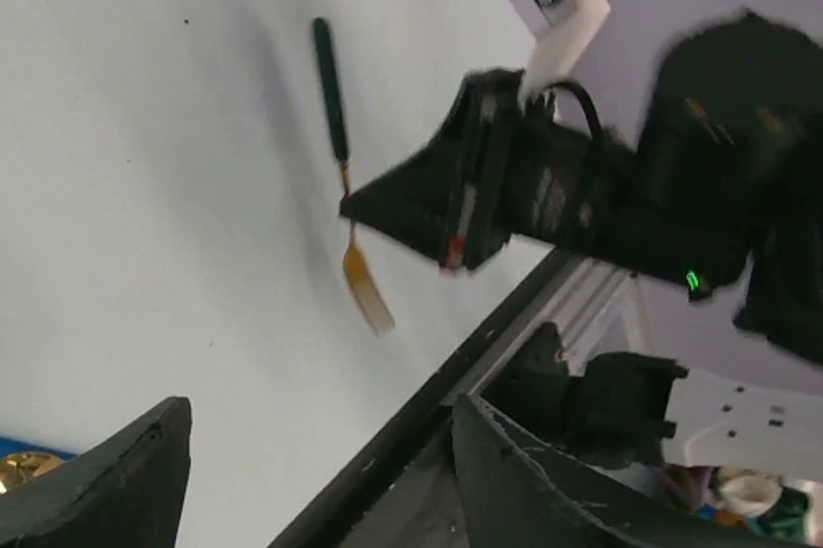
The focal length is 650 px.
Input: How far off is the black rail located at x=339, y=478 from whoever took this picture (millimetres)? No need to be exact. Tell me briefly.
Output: Close to 461 millimeters.
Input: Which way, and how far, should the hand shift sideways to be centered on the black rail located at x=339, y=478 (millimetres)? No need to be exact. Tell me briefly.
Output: From here, 11 millimeters to the right.
